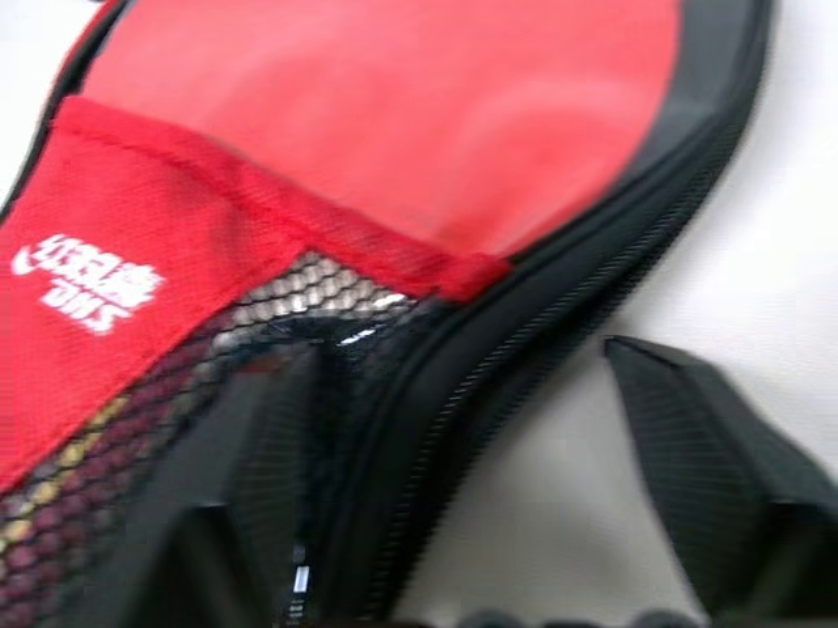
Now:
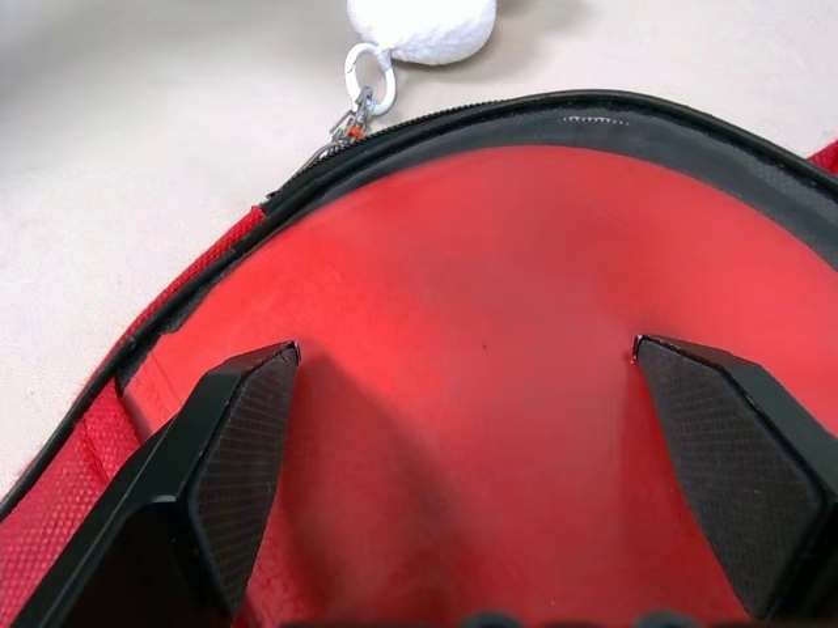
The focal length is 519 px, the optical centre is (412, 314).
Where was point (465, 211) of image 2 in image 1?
out of view
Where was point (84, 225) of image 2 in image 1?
out of view
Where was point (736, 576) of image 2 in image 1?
on the gripper
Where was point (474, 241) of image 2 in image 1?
out of view
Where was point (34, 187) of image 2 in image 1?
out of view
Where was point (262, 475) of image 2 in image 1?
on the gripper
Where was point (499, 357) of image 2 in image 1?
out of view
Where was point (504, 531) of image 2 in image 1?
out of view
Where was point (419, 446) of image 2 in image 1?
out of view
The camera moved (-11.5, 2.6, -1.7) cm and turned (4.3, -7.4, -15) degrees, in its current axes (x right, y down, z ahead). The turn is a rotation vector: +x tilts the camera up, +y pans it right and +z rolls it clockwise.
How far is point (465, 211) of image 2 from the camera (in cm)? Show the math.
Same point in image 1: out of view, so can't triangulate
Depth by eye ≈ 11.6 cm
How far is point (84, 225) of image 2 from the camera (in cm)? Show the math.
Same point in image 1: out of view, so can't triangulate
Depth by eye ≈ 14.6 cm
